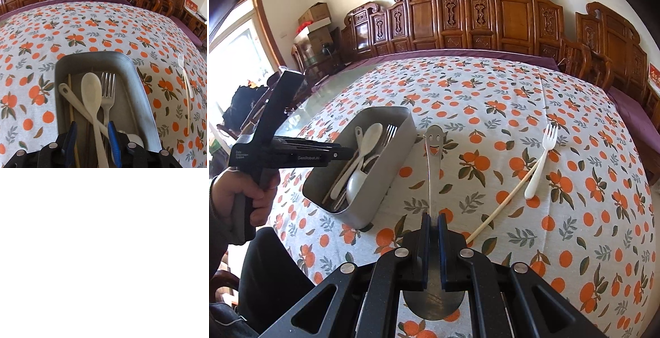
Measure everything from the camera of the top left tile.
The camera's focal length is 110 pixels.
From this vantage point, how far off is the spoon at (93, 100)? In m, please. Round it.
0.16 m.
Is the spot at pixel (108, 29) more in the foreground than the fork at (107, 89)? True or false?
False.
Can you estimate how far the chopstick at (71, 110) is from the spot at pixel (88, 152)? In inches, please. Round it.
3 in.
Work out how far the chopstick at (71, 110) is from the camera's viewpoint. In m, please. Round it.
0.17 m.
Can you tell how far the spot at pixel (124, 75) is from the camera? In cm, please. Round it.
21 cm.
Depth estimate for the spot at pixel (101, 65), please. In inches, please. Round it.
8 in.
